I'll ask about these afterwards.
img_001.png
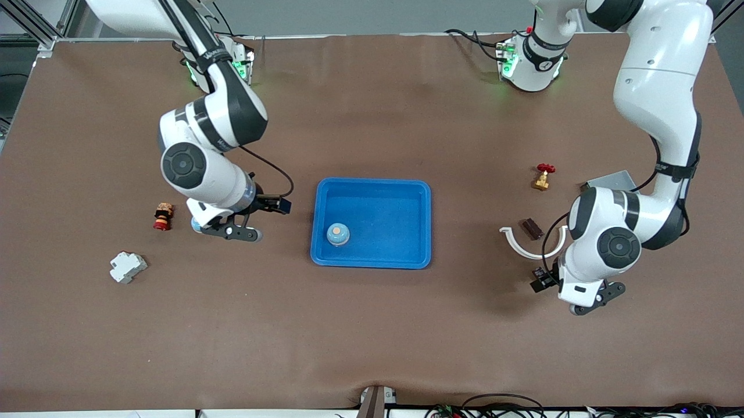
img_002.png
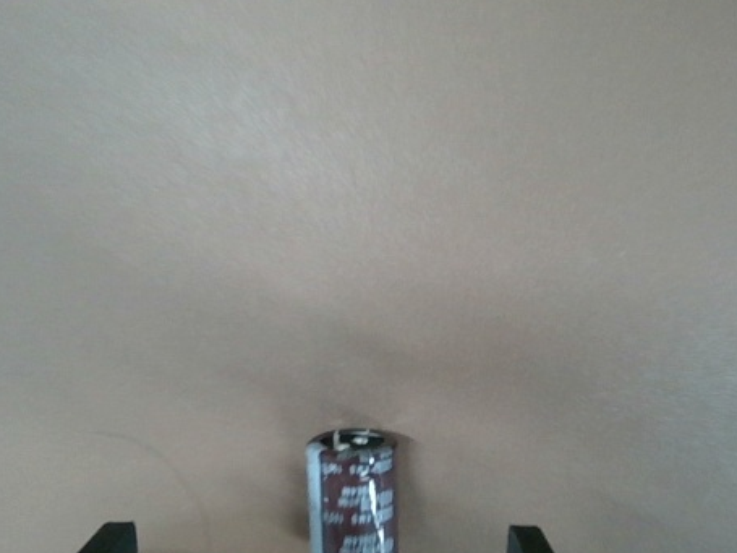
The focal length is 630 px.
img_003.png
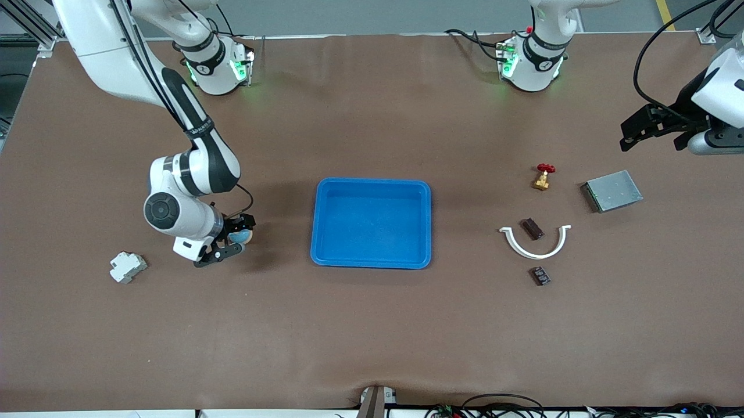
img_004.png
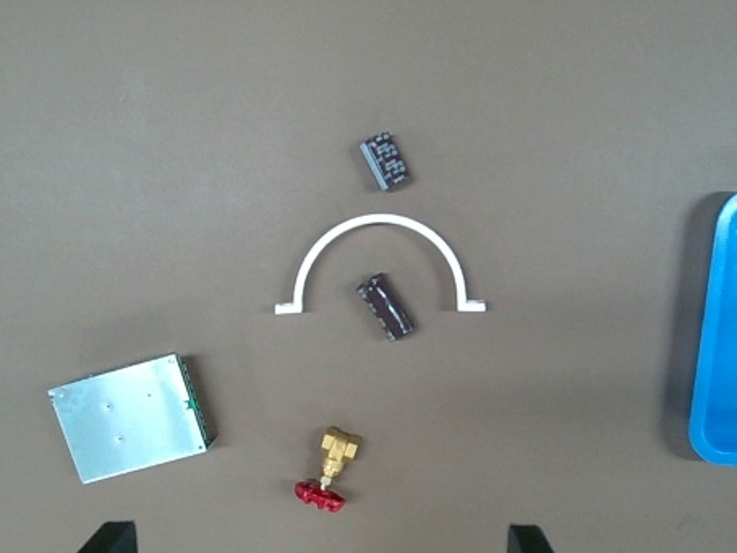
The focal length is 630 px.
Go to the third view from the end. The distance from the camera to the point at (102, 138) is two hundred twenty-three millimetres.
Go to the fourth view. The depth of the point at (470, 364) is six hundred nineteen millimetres.
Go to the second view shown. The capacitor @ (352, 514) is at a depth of one hundred ninety-three millimetres.
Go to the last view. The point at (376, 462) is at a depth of six hundred twenty-six millimetres.
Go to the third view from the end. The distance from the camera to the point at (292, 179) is two hundred sixteen millimetres.
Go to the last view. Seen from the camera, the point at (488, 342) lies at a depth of six hundred seventeen millimetres.
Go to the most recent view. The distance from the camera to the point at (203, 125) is six hundred three millimetres.
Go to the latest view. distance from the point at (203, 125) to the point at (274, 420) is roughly two hundred ninety-five millimetres
